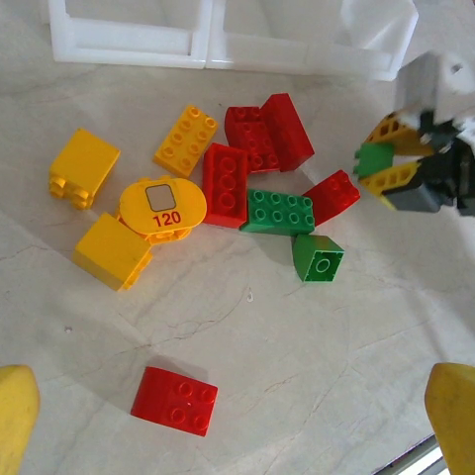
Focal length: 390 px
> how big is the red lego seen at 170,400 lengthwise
0.050 m
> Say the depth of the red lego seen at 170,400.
0.248 m
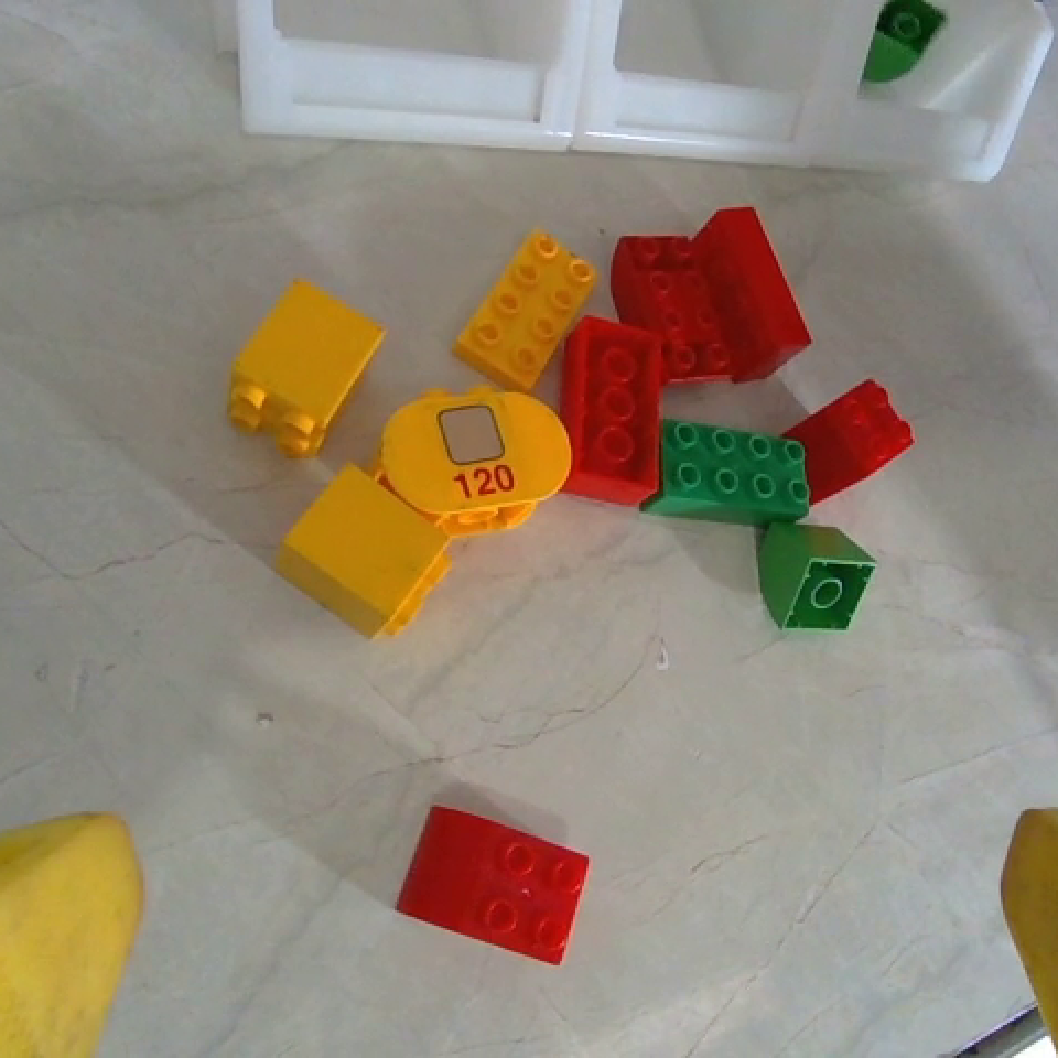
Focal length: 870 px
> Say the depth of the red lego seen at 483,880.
0.250 m
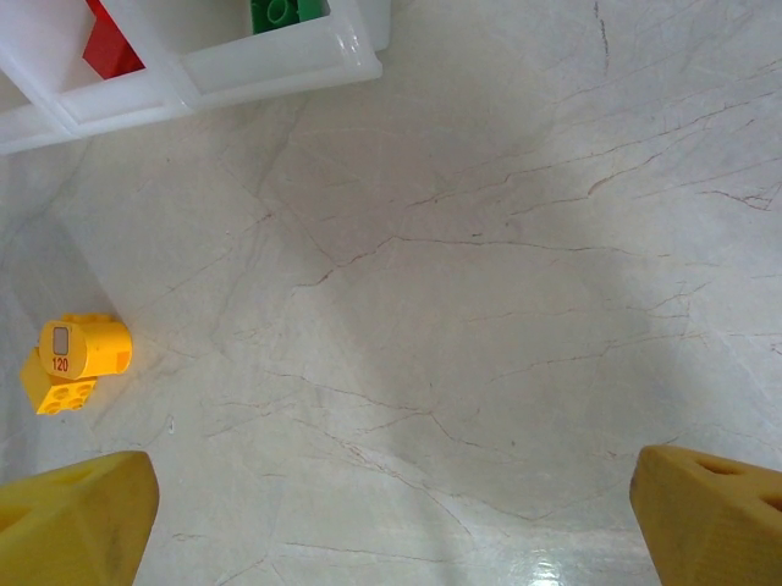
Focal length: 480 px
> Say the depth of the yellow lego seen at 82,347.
0.317 m
